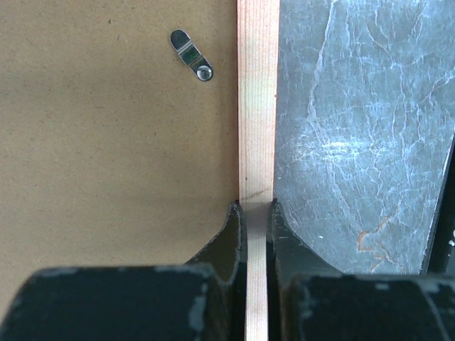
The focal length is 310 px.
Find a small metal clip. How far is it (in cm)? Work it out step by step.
Pixel: (188, 52)
Edges: (173, 31), (209, 79)
Span in pixels = √((209 − 173)² + (79 − 31)²) = 60 px
True span ≈ 2.3 cm
Distance = focal length × true span / span in pixels = 310 × 2.3 / 60 = 11.9 cm
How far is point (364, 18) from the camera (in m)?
0.131
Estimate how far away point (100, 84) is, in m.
0.130
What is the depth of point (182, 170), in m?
0.148
